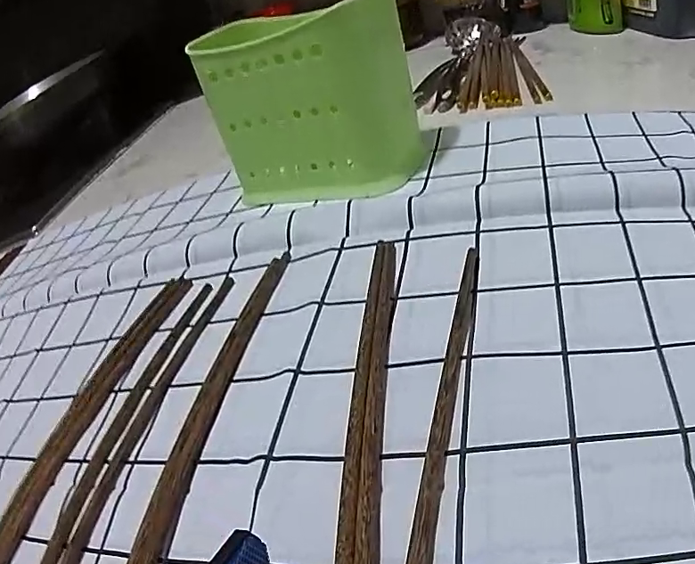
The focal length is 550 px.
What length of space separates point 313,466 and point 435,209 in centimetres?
17.1

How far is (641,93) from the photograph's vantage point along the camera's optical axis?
0.43 metres

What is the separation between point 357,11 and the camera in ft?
1.02

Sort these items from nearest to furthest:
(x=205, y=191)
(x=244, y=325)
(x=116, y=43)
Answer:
(x=244, y=325), (x=205, y=191), (x=116, y=43)

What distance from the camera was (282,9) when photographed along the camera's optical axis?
0.76 metres

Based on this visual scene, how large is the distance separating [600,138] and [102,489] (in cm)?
38.3

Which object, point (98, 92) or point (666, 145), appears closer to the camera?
point (666, 145)

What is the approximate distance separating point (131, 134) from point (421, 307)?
2.416 feet

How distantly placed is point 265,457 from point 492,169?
0.803ft

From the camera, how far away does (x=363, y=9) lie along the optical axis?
1.027 ft

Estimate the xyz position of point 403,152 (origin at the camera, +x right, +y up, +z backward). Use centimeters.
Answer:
(3.5, 9.0, -37.3)

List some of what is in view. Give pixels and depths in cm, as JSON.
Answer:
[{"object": "holder", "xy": [308, 105], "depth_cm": 35.0}]

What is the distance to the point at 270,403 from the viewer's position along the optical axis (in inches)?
9.38

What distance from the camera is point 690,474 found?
0.14 m

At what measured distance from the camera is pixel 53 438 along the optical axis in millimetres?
276

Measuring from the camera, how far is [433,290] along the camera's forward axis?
0.879ft

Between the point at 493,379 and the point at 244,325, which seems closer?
the point at 493,379

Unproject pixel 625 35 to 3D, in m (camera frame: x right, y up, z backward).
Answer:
(0.339, 0.348, -0.614)
